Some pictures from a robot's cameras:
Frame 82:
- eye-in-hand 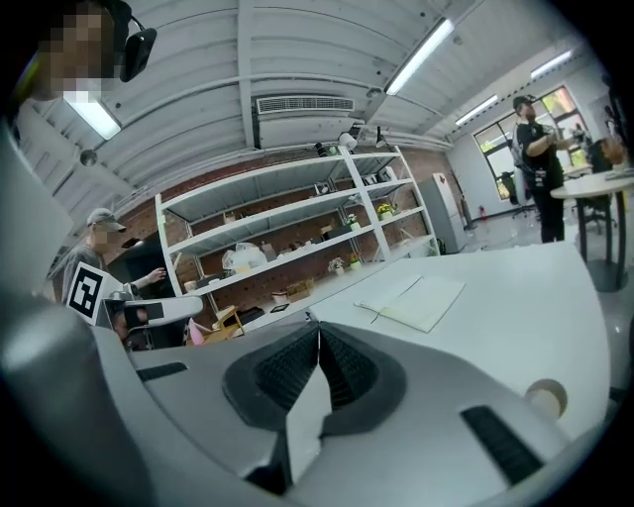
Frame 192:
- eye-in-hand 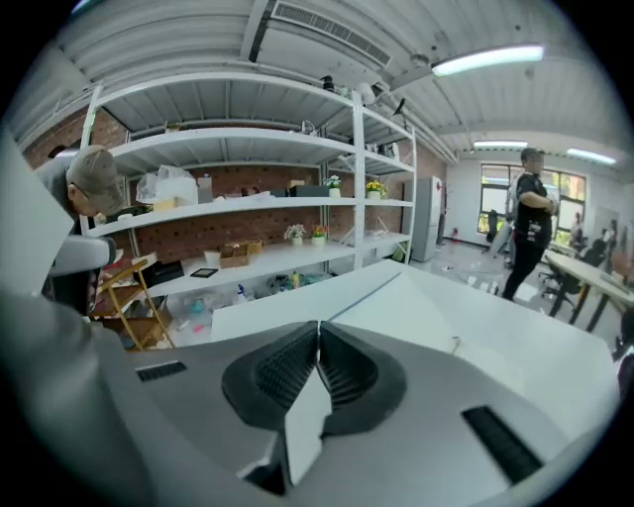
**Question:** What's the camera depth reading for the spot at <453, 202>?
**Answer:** 343 centimeters.

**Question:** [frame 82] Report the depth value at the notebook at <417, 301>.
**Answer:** 36 centimeters.

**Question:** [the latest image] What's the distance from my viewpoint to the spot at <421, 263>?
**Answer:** 236 centimeters.

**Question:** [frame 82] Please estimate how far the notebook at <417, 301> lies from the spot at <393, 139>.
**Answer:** 338 centimeters.

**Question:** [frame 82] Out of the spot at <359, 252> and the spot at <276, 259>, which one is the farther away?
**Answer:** The spot at <359, 252>.

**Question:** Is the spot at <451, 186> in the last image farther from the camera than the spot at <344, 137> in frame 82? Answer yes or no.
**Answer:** Yes.

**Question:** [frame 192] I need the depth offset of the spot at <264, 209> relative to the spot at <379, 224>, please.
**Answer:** -83 centimeters.

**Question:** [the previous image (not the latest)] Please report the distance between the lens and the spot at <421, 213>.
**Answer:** 267 centimeters.

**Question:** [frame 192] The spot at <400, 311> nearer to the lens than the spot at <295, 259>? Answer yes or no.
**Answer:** Yes.

